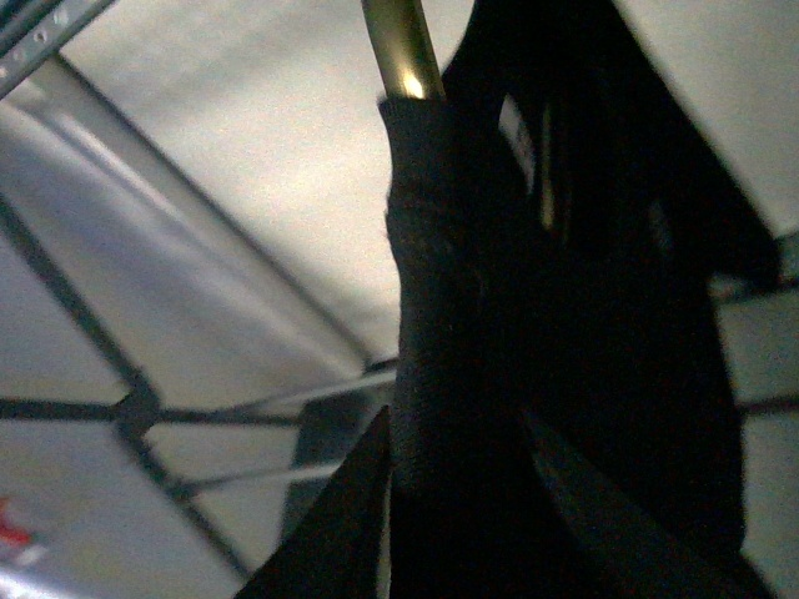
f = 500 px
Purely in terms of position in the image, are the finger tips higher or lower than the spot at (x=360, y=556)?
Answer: Higher.
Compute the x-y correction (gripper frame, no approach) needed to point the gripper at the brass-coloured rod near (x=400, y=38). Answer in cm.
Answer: Left 0.8 cm, up 6.7 cm.
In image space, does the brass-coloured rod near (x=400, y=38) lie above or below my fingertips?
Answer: Above.
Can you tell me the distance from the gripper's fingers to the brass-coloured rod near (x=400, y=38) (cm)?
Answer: 7.6 cm.
